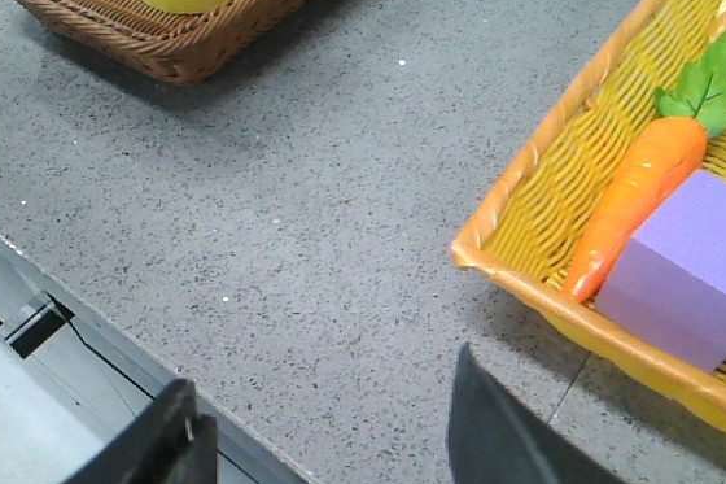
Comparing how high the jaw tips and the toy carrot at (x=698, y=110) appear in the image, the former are lower.
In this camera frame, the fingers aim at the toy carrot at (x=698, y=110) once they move up.
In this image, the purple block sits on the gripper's right.
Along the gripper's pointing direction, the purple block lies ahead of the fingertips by 16.4 cm.
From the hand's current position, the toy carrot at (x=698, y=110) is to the right.
